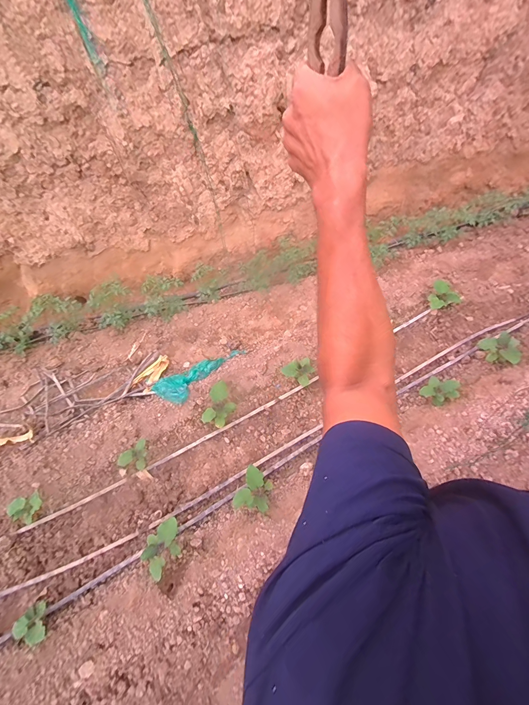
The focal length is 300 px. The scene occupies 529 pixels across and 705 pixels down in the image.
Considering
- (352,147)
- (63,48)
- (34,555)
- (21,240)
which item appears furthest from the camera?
(21,240)

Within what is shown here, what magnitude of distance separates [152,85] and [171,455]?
7.526 feet

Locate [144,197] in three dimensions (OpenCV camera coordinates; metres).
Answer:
(-0.865, -1.116, 2.152)

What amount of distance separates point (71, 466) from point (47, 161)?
1984 mm

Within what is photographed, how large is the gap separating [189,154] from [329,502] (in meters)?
2.414

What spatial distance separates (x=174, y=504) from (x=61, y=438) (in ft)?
2.601

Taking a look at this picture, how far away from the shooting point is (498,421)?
1.527 metres

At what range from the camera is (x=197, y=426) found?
5.757ft

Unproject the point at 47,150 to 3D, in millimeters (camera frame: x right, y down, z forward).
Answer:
(-1437, -1342, 1982)

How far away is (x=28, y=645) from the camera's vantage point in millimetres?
1195

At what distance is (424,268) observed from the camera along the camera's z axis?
2.424 metres

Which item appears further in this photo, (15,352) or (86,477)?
(15,352)

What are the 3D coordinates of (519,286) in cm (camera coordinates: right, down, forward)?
(191.8, -50.0, 224.8)

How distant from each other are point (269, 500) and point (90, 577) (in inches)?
34.54

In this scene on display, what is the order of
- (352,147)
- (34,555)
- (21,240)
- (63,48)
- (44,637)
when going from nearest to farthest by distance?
(352,147) < (44,637) < (34,555) < (63,48) < (21,240)

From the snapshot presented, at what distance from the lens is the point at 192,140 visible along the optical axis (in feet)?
6.664

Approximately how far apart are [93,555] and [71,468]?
0.462 m

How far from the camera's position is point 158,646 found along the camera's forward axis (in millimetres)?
1169

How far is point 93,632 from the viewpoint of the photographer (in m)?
1.206

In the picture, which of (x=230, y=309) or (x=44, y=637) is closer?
(x=44, y=637)

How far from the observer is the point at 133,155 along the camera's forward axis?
6.663ft

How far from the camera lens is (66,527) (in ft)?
5.014

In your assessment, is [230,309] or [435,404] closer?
[435,404]
